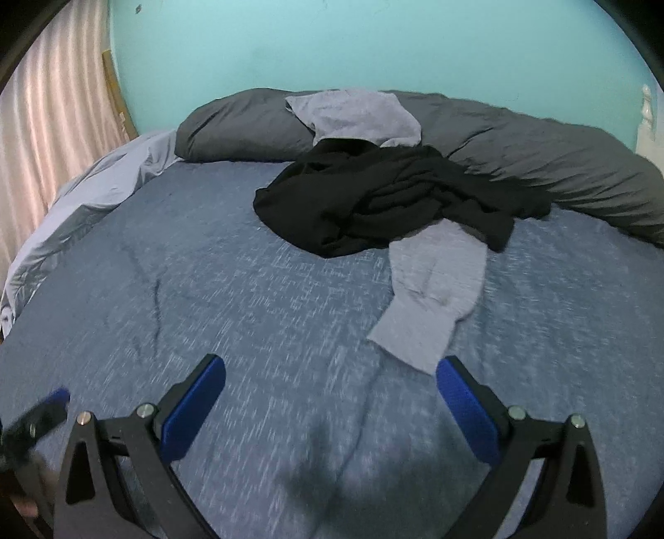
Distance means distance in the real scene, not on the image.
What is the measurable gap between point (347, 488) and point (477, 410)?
0.156 metres

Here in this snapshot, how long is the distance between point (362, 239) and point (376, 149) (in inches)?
8.79

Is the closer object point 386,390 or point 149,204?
point 386,390

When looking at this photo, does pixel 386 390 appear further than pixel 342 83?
No

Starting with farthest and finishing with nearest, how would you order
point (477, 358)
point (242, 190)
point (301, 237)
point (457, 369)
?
1. point (242, 190)
2. point (301, 237)
3. point (477, 358)
4. point (457, 369)

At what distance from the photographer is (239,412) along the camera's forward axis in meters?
0.211

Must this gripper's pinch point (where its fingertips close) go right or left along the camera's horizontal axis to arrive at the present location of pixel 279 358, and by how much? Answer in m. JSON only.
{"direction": "left", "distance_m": 0.054}

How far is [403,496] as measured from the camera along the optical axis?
148mm

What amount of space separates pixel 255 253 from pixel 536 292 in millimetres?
421

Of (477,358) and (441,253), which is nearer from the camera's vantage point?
(477,358)

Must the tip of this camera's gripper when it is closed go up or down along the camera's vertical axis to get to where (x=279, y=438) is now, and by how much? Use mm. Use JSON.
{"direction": "down", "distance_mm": 101}

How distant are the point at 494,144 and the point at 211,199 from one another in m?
0.689

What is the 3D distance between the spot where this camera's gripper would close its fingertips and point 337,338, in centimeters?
13.6

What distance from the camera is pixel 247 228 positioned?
1.401ft

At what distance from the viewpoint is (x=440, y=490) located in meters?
0.145

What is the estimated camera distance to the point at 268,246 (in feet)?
1.256

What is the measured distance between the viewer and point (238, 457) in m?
0.179

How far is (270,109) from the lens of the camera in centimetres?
61.2

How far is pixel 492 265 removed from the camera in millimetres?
318

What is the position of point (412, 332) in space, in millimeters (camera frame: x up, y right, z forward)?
(-51, 86, 255)

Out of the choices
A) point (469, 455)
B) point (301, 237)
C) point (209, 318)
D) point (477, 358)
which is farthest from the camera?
point (301, 237)

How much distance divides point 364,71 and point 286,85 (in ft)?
1.050

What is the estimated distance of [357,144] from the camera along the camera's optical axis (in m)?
0.474

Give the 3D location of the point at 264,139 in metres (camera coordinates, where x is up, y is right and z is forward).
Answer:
(0.398, -0.184, 0.606)

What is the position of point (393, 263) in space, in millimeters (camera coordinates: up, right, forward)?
(26, 81, 325)

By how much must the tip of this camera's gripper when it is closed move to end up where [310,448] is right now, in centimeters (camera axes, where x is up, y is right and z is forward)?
(-10.6, -1.9, 5.7)

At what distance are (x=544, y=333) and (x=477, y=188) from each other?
28.6 cm
